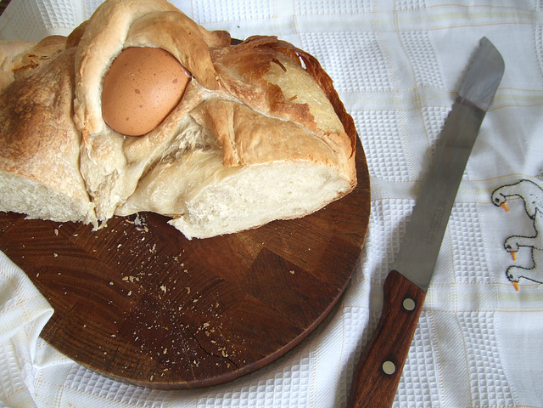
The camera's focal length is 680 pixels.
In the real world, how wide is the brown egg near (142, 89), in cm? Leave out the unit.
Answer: 4.1
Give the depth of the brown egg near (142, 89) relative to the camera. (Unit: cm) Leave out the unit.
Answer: 36.9
